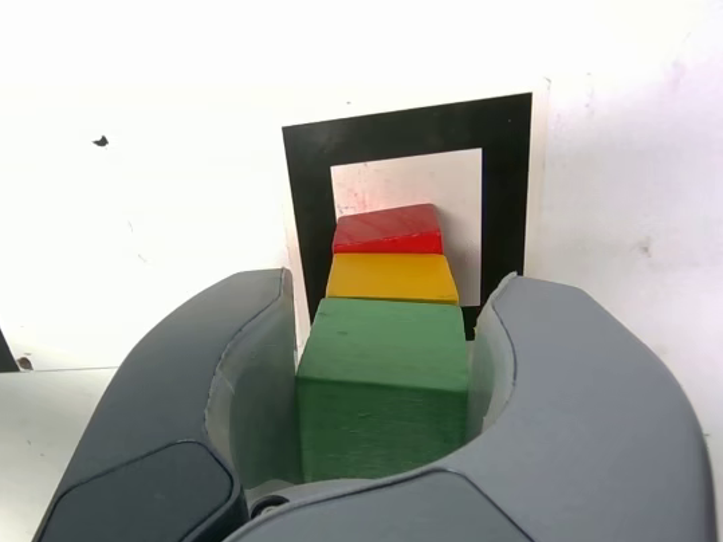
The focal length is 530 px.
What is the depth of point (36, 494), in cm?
34.1
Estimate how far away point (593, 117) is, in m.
0.198
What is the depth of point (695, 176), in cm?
20.3
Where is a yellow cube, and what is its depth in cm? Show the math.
Location: (361, 275)
Edge pixels: (331, 273), (453, 279)
Apparent size = √((453 - 331)² + (279 - 273)²) = 122 px
Physical size ≈ 4.0 cm
Depth = focal length · physical size / apparent size = 530 · 4.0 / 122 = 17.4 cm
